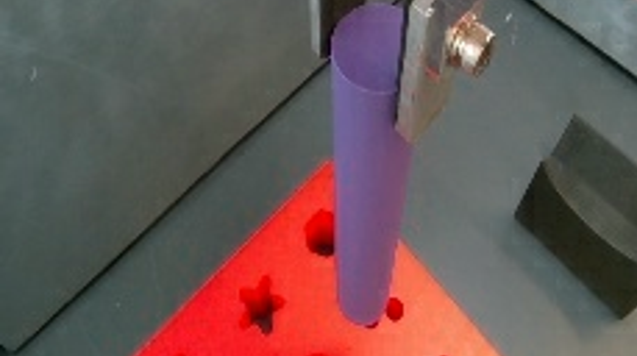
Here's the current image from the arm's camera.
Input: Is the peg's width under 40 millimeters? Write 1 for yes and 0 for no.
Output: 1
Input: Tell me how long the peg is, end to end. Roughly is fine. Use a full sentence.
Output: The true length of the peg, not its pixel size, is 157 millimeters.
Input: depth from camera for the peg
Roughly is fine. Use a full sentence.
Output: Seen from the camera, the peg lies at a depth of 164 millimeters.
